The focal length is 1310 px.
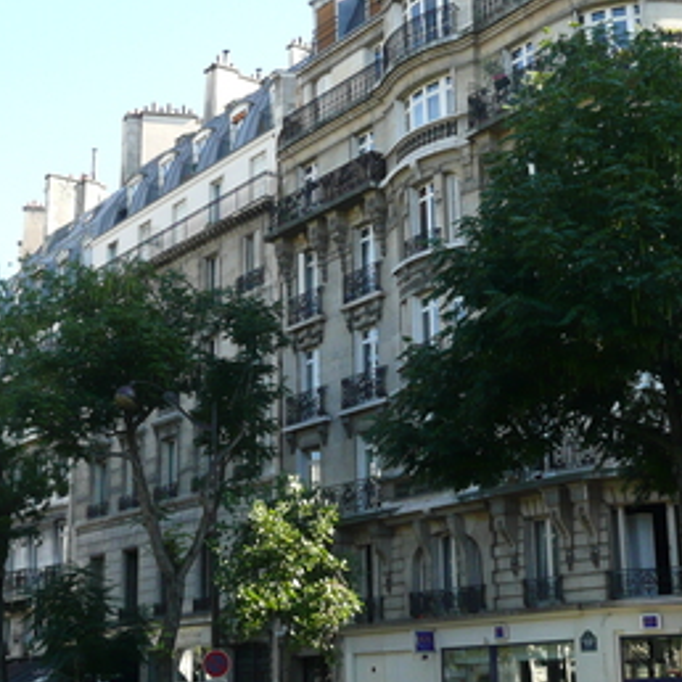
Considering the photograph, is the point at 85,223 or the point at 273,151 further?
the point at 85,223

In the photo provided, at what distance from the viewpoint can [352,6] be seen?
41.2 m

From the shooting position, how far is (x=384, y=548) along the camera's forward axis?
3505 cm

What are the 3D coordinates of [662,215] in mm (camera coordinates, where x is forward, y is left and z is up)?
(16033, -3938, 1540)

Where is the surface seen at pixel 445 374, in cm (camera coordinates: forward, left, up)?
(1826, -146, -46)

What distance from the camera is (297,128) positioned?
41138mm

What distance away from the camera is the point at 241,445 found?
3290cm

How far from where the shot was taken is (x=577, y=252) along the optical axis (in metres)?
16.0

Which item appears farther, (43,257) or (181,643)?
(43,257)

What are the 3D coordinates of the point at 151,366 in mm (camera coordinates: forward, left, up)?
(31468, 4537, -601)

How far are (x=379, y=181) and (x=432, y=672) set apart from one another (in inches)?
524

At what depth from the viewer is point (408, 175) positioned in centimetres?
3450

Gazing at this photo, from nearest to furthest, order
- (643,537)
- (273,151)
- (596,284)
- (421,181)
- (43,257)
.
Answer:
(596,284), (643,537), (421,181), (273,151), (43,257)

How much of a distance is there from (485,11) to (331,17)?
9.49 metres

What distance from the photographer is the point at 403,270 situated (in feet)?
112

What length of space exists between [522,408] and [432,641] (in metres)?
14.7

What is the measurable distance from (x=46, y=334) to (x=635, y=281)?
23.0 m

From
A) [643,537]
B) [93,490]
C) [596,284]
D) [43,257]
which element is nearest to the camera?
[596,284]

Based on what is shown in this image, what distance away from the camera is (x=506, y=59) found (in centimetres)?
3263

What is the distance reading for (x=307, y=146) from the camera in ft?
133

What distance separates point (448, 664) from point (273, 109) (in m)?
19.5

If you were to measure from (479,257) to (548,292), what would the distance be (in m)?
1.50

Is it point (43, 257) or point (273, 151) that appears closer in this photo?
point (273, 151)
